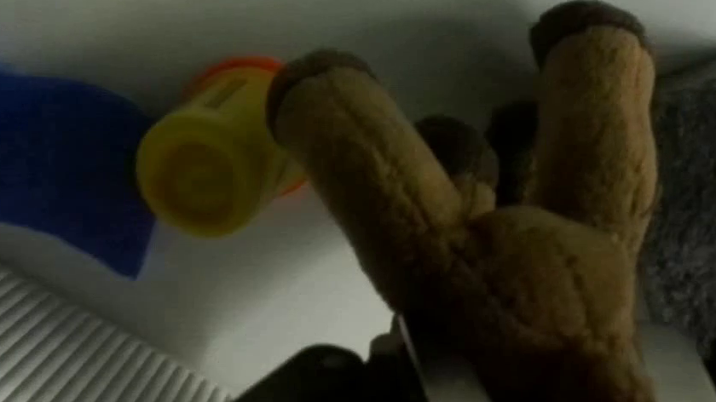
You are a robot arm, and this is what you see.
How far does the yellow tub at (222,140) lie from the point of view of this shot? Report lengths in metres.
approx. 0.176 m
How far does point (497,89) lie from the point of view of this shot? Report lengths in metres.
approx. 0.207 m
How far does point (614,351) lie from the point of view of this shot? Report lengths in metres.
approx. 0.102 m
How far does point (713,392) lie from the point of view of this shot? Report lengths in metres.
approx. 0.103 m
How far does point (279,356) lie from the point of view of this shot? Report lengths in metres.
approx. 0.270 m
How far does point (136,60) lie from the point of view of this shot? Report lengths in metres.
approx. 0.227 m
